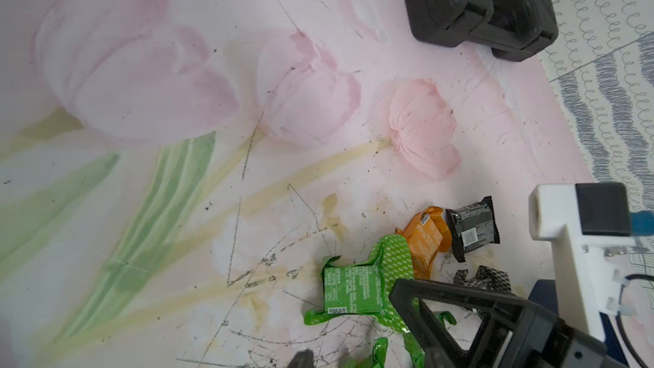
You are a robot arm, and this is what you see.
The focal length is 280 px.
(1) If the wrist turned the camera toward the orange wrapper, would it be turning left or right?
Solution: Right
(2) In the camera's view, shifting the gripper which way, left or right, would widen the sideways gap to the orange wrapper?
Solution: Left
